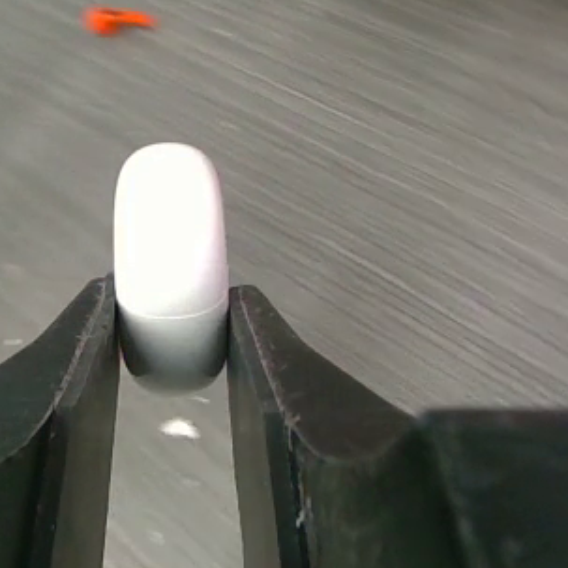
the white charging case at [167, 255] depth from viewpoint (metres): 0.130
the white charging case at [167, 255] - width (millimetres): 21
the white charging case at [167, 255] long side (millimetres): 47
